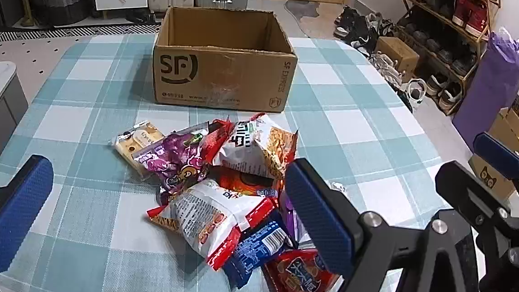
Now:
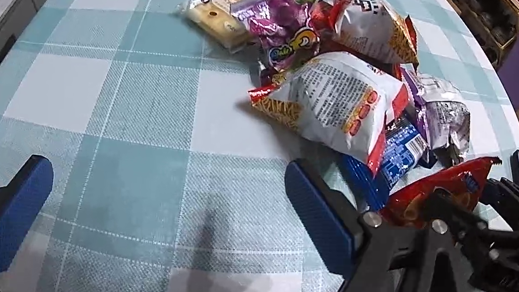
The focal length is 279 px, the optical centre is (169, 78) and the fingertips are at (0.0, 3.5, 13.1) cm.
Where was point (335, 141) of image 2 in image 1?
[195, 246]
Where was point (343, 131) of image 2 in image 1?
[197, 240]
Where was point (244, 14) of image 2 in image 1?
[144, 158]
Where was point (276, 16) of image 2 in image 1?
[169, 156]
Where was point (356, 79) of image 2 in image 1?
[210, 205]
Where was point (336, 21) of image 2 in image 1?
[214, 155]
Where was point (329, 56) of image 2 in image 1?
[199, 187]
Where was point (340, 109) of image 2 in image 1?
[198, 226]
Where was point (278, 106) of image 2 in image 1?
[165, 221]
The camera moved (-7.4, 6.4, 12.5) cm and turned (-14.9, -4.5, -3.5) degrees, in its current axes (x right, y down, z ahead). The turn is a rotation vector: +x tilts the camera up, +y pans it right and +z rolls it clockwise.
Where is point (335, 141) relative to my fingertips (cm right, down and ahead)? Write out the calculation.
In image 1: (195, 246)
Lens distortion: too large to triangulate
Depth: about 15.8 cm
Right of the camera: about 11.1 cm
Down from the camera: about 4.2 cm
From the fingertips = (right, down, depth) - fingertips = (11.1, 4.2, 15.8) - (0.0, 3.5, 13.1) = (11.1, 0.7, 2.7) cm
If I closed now, would that point be between the fingertips? no
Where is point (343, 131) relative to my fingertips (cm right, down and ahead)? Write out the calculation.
In image 1: (197, 240)
Lens distortion: too large to triangulate
Depth: about 15.4 cm
Right of the camera: about 11.3 cm
Down from the camera: about 3.4 cm
From the fingertips = (right, down, depth) - fingertips = (11.3, 3.4, 15.4) - (0.0, 3.5, 13.1) = (11.3, -0.1, 2.3) cm
If I closed now, would that point be between the fingertips? no
